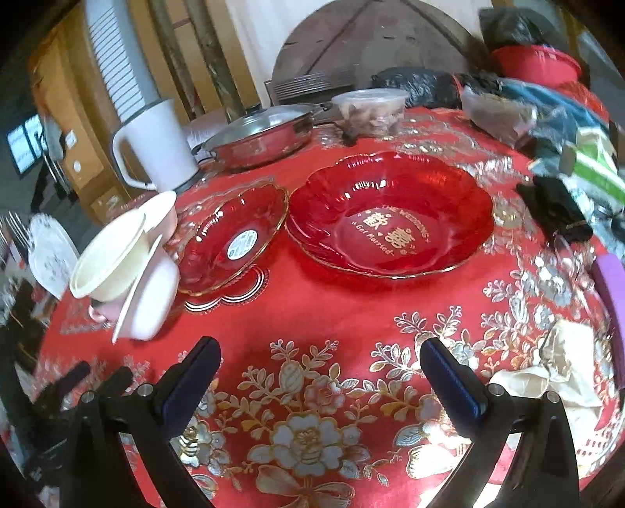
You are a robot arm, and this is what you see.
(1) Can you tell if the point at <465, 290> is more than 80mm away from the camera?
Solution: yes
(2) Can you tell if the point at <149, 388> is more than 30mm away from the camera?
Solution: yes
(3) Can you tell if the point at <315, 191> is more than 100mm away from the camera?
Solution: yes
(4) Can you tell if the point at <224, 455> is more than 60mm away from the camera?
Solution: yes
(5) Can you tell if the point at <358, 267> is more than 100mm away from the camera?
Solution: yes
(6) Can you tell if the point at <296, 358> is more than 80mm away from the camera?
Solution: yes
